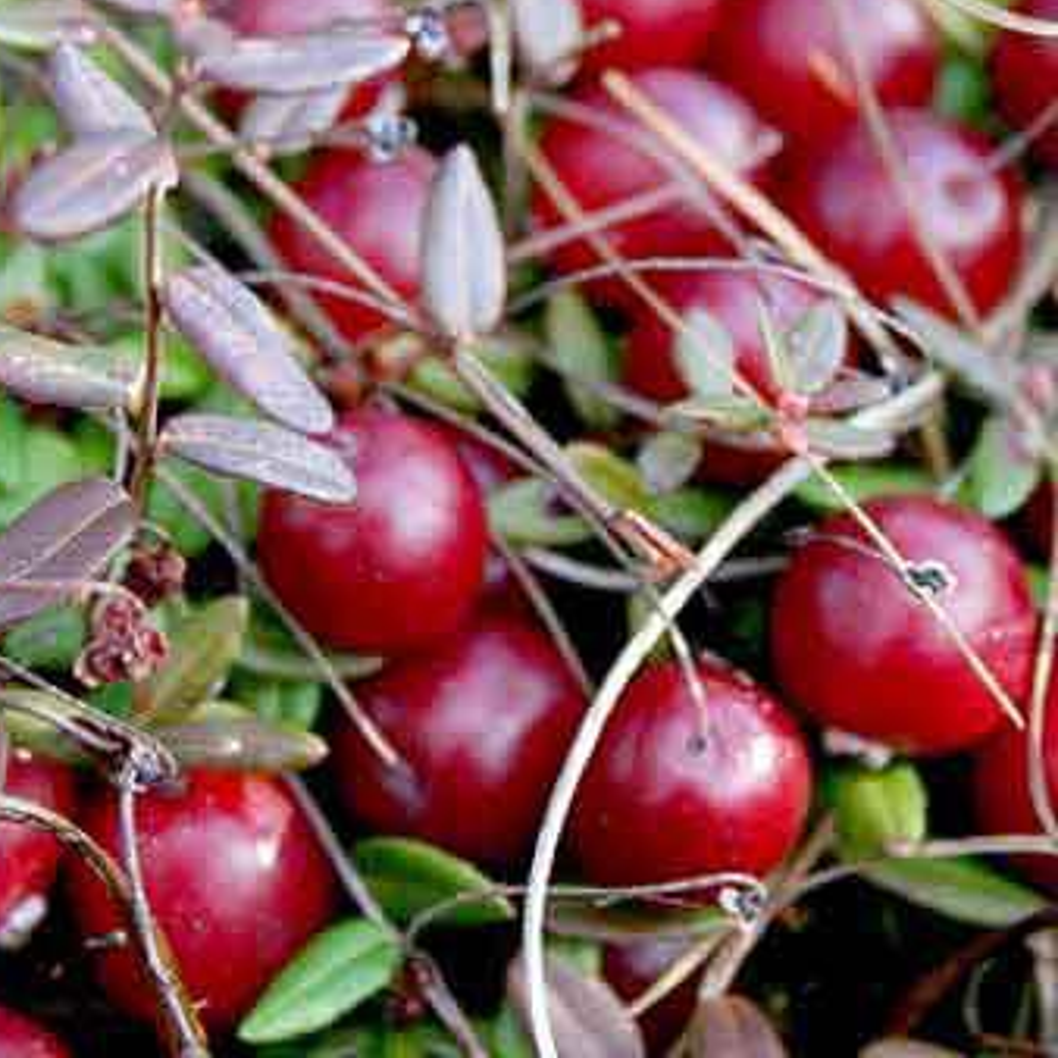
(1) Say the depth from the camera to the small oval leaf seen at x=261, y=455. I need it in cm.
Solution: Close to 15 cm.
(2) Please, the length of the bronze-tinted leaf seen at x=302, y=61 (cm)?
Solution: close to 1 cm
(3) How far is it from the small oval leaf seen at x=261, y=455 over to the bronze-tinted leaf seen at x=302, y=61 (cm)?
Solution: roughly 2 cm
